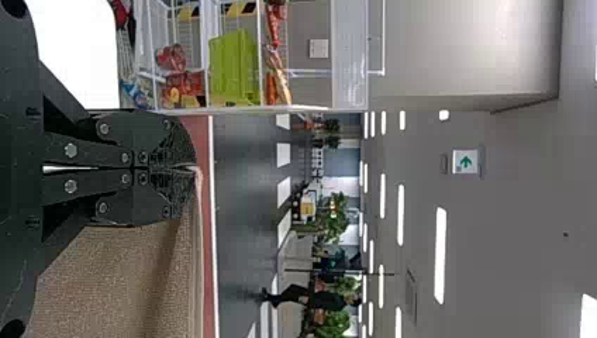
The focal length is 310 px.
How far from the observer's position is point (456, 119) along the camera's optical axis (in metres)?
3.578

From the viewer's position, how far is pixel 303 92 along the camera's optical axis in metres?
2.129

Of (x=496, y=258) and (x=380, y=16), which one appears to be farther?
(x=496, y=258)

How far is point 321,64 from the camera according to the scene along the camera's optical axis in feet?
6.939

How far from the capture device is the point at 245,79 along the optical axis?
1513mm

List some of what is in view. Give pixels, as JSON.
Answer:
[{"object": "towel", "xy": [120, 275]}]

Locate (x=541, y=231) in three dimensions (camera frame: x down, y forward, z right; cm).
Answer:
(44.8, 210.9, 169.6)

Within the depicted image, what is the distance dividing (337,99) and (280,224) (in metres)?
5.990

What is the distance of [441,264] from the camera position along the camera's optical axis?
4.038 m

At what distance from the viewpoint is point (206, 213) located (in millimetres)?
3104

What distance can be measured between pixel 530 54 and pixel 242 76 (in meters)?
1.840

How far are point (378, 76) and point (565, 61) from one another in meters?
1.147

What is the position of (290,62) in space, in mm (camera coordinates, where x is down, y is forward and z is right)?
(-739, 2145, -56)

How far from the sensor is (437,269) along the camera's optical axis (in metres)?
4.178

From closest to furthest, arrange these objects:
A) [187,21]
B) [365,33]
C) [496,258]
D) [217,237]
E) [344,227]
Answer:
[365,33], [187,21], [496,258], [217,237], [344,227]

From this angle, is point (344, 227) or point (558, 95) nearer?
point (558, 95)

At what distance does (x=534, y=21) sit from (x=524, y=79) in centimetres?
36.4

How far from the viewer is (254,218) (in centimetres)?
497.7
